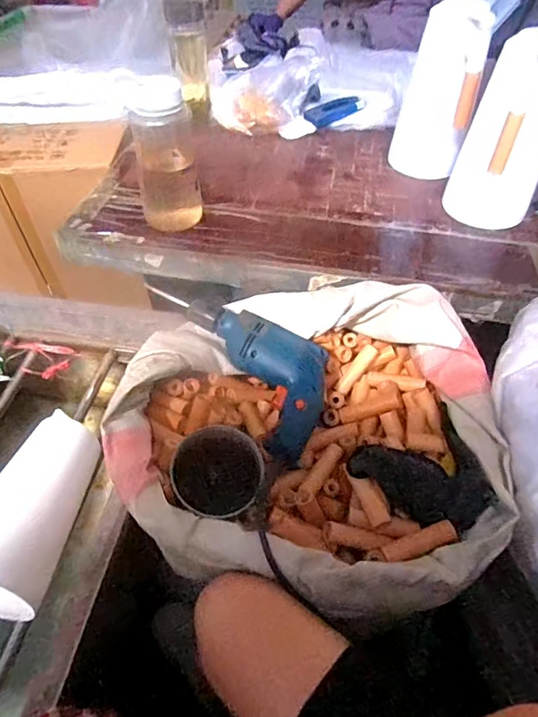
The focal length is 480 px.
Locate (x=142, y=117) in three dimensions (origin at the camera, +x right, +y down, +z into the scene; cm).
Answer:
(-17.0, -32.5, 65.3)

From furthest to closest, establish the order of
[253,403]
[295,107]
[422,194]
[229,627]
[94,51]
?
[94,51], [295,107], [422,194], [253,403], [229,627]

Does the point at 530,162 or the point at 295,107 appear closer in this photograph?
the point at 530,162

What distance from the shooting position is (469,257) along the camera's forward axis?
2.504 feet

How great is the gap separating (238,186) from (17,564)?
662 mm

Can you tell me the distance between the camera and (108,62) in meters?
1.281

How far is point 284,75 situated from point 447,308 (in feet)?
2.039

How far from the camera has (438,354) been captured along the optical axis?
2.058 feet

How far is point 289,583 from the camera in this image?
48.8cm

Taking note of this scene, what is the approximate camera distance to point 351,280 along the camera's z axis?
691 mm

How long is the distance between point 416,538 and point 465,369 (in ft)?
0.714

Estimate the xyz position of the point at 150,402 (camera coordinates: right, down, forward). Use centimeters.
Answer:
(-14.9, 5.6, 60.4)

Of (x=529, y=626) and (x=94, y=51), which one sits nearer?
(x=529, y=626)

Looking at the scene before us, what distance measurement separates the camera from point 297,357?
25.27 inches

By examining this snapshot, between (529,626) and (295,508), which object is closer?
(295,508)

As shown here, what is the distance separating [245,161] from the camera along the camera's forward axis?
35.28 inches

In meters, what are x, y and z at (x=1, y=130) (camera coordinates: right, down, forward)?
(-0.547, -0.467, 0.984)

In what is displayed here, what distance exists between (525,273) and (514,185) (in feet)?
0.464

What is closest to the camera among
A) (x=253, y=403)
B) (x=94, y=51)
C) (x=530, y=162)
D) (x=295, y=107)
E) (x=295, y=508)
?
(x=295, y=508)

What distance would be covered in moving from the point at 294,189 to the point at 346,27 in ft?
3.055

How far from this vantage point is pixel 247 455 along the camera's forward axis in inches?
22.16

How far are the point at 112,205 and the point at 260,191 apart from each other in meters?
0.251

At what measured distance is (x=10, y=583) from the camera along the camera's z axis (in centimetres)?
52.7
